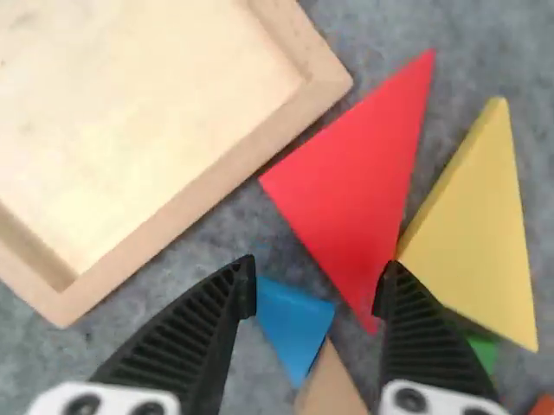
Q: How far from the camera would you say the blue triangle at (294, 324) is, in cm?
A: 13.2 cm
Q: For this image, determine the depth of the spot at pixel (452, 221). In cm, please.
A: 13.4 cm
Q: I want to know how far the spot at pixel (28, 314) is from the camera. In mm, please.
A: 131 mm
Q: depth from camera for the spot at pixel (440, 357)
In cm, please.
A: 8.6 cm
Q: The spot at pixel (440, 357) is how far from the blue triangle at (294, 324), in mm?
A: 55 mm
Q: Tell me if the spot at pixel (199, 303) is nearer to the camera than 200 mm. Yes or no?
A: yes
